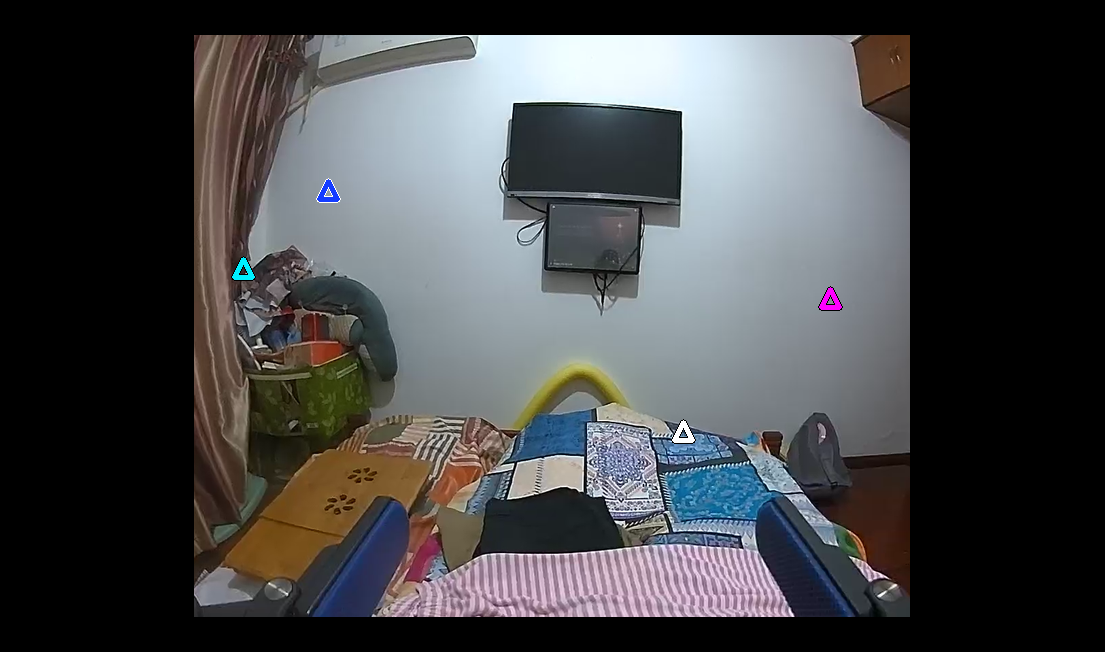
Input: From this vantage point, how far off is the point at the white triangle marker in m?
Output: 1.06 m.
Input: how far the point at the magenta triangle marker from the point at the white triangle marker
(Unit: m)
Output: 1.26 m.
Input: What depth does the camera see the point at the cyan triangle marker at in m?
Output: 1.63 m.
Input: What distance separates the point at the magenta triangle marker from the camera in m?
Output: 1.70 m.
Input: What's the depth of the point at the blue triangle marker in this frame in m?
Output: 1.79 m.
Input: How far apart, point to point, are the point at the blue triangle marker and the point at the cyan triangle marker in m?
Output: 0.57 m.
